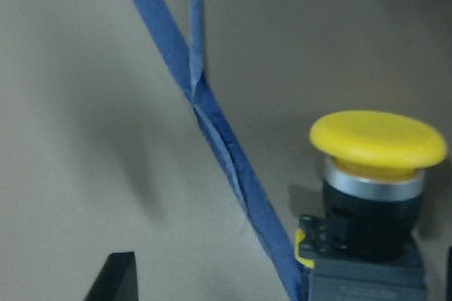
[request] To center the gripper on the yellow-capped button at pixel <370, 142>, go left or right?
[reply] right
[request] Need depth of the yellow-capped button at pixel <370, 142> from the camera. [cm] Leave out the unit.
[reply] 14.2
[request] From what the wrist cam shows, up or down to be dead-on the yellow-capped button at pixel <370, 142>?
[reply] up
